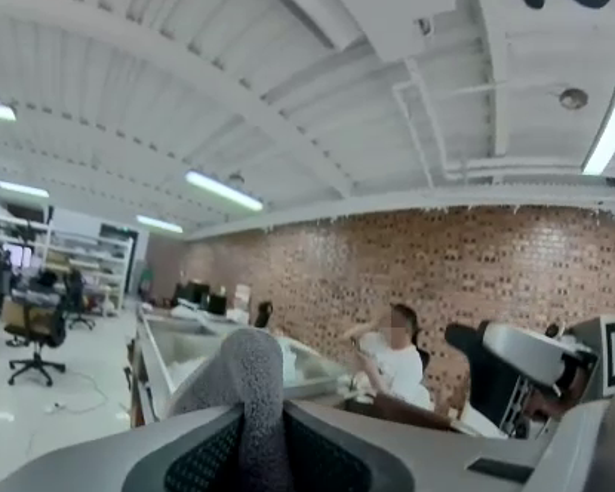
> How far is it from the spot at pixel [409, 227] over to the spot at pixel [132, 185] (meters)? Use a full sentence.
The spot at pixel [132, 185] lies at a distance from the spot at pixel [409, 227] of about 4.78m.
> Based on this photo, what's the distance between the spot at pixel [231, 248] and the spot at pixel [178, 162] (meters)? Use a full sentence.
Between the spot at pixel [231, 248] and the spot at pixel [178, 162], the distance is 2.05m.
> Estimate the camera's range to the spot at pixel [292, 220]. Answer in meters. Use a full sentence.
Seen from the camera, the spot at pixel [292, 220] lies at a depth of 3.67m.
